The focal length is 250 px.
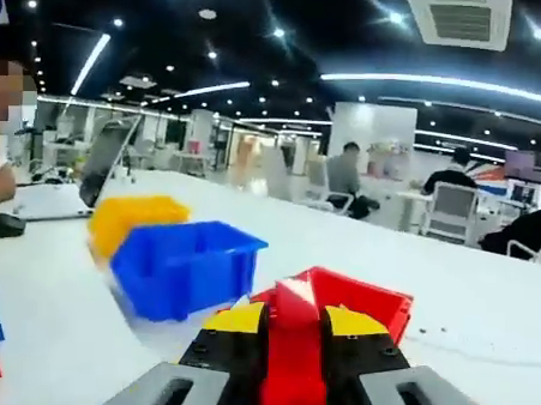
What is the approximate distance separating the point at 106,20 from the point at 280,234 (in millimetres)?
4214

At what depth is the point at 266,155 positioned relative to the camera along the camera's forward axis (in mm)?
1303

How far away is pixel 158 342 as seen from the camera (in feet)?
0.686

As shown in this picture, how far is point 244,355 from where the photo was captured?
7.0 cm

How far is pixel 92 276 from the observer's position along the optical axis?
0.929 feet

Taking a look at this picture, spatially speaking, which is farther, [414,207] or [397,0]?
[414,207]

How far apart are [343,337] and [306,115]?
5000mm

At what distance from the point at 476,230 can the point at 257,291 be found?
2.633 metres

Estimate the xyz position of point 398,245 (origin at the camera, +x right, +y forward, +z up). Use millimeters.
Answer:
(355, 636, -124)

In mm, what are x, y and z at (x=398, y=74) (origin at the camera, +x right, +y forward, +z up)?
(1794, 2922, 1806)

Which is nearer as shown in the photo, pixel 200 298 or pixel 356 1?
pixel 200 298

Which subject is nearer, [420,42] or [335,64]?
[420,42]

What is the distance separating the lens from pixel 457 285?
0.381m

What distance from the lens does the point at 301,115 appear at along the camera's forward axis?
15.552ft

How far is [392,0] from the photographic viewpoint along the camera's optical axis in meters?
1.626

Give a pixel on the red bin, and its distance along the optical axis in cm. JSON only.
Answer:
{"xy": [366, 301], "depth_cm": 22.5}

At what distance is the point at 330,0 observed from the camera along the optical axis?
1938 millimetres

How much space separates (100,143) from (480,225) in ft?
9.821
